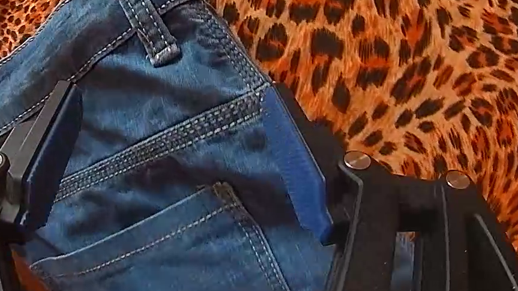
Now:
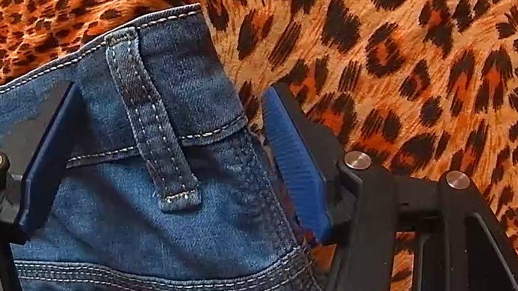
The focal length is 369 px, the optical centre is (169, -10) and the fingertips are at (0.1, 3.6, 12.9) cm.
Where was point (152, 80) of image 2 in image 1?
out of view
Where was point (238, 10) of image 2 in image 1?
out of view
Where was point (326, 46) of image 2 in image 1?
out of view
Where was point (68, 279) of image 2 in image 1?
[102, 177]
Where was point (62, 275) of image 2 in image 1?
[97, 176]
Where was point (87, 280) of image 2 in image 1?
[117, 172]
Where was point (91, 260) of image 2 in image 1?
[117, 151]
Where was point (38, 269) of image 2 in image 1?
[78, 180]
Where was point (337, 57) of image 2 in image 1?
out of view
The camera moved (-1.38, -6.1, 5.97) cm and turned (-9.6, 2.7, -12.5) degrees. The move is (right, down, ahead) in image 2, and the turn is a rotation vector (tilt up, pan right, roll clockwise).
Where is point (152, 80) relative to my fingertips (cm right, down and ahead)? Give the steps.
In image 1: out of view, so can't triangulate
Depth ≈ 10.6 cm
Right of the camera = (x - centre x) × depth / focal length = (152 - 169) × 10.6 / 369 = -0.5 cm
Down from the camera = (y - centre y) × depth / focal length = (80 - (-10)) × 10.6 / 369 = 2.6 cm
Offset = (right, down, depth) - fingertips = (-0.5, 2.6, 10.6) - (0.1, 3.6, 12.9) = (-0.6, -1.0, -2.3) cm
Between the fingers? maybe
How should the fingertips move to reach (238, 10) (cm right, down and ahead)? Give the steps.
In image 1: out of view, so can't triangulate
Depth ≈ 12.7 cm
Right of the camera = (x - centre x) × depth / focal length = (238 - 169) × 12.7 / 369 = 2.4 cm
Down from the camera = (y - centre y) × depth / focal length = (10 - (-10)) × 12.7 / 369 = 0.7 cm
Offset = (right, down, depth) - fingertips = (2.4, 0.7, 12.7) - (0.1, 3.6, 12.9) = (2.3, -2.9, -0.2) cm
Between the fingers? no
